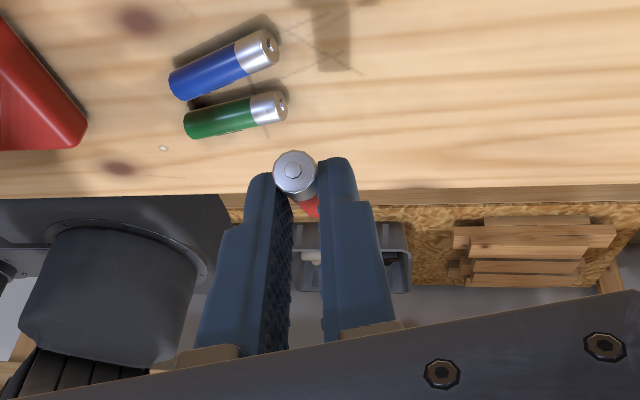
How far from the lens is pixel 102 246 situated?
0.424 m

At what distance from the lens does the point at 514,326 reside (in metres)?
0.063

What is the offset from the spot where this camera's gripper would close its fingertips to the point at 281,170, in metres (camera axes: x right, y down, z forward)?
(-0.007, -0.006, -0.016)

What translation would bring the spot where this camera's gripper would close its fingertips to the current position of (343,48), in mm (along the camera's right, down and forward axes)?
(15, -58, 28)

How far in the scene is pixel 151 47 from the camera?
19.0 centimetres

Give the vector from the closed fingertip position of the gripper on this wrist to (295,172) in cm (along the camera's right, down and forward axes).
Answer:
(-0.2, -0.5, -1.8)

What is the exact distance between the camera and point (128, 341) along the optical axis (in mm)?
421

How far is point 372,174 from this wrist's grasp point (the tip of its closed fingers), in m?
0.103

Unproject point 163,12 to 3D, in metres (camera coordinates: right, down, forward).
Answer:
(-0.061, -0.073, 0.176)

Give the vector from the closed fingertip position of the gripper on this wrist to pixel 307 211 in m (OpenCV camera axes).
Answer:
(0.000, 0.008, 0.016)

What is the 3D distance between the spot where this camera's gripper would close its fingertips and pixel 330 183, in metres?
0.023

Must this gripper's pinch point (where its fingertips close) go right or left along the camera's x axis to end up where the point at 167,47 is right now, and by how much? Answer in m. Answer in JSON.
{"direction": "left", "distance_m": 0.059}

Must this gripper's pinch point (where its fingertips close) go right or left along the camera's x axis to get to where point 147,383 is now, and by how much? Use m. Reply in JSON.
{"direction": "left", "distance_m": 0.022}

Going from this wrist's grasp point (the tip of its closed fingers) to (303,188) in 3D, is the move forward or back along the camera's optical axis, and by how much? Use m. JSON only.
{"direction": "back", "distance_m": 0.018}

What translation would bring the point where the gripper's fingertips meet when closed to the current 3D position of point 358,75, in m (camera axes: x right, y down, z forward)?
(0.022, -0.050, 0.039)

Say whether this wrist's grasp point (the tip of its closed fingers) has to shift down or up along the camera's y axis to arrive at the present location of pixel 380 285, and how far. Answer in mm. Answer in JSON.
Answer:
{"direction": "down", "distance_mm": 21}

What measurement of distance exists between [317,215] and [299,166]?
4.4 cm

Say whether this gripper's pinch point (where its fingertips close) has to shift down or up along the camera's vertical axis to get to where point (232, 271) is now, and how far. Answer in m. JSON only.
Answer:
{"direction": "down", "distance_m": 0.021}
